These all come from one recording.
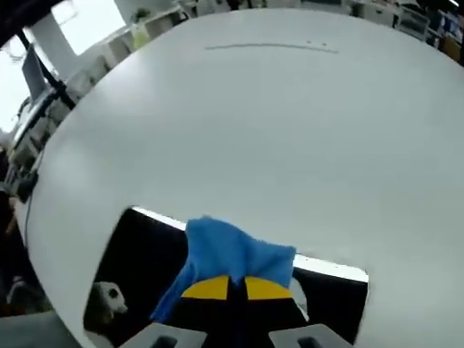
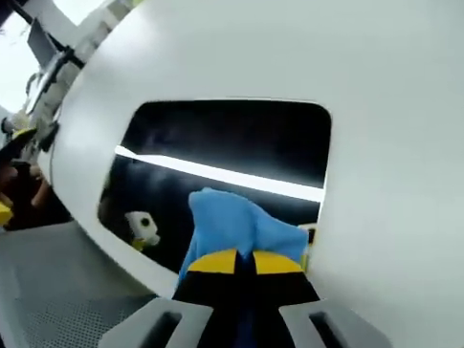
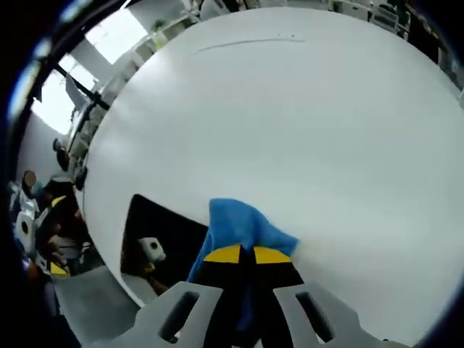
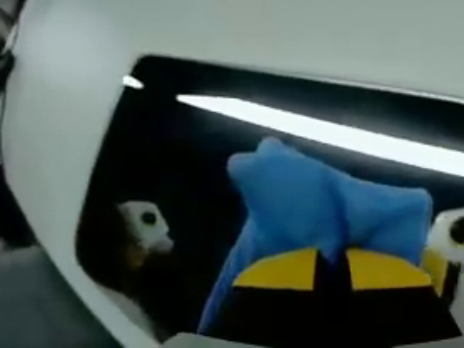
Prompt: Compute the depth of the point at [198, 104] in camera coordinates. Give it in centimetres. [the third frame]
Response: About 21.7 cm.

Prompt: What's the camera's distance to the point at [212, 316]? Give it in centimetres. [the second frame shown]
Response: Maybe 5.8 cm.

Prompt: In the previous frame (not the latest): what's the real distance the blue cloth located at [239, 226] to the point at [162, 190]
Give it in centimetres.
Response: They're about 12.2 cm apart.

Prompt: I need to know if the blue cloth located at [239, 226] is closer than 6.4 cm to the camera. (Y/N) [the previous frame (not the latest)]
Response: N

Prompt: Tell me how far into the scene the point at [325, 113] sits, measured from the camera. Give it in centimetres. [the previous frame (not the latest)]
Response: It's about 15.0 cm away.

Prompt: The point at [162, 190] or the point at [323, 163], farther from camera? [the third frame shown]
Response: Farther: the point at [162, 190]

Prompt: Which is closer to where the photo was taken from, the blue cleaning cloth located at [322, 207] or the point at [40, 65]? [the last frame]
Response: Going with the blue cleaning cloth located at [322, 207].

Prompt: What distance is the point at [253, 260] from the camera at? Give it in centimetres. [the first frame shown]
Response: Looks like 11.0 cm.

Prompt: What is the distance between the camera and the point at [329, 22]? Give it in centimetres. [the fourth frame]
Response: It's about 15.9 cm away.

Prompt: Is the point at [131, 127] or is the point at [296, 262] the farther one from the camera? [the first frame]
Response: The point at [131, 127], by depth.

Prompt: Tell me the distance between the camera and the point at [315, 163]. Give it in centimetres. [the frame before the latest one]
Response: It's about 13.7 cm away.

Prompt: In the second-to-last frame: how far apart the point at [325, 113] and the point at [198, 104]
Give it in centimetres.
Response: approx 18.5 cm

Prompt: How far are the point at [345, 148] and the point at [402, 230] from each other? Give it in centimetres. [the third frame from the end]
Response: 7.6 cm or so.

